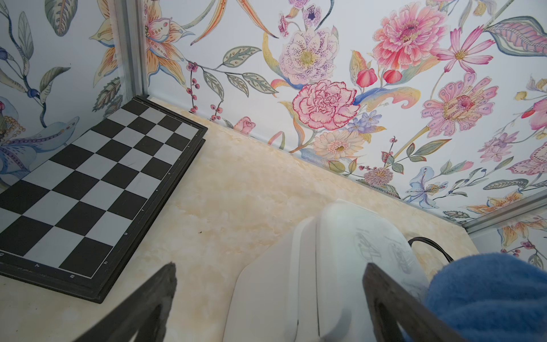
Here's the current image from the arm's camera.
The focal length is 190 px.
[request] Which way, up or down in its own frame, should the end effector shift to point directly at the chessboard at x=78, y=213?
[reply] down
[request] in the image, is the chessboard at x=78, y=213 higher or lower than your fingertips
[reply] higher
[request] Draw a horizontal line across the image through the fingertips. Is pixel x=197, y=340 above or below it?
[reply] below
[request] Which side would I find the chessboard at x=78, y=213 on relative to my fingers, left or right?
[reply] left
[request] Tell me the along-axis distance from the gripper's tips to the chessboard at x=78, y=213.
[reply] 134 millimeters
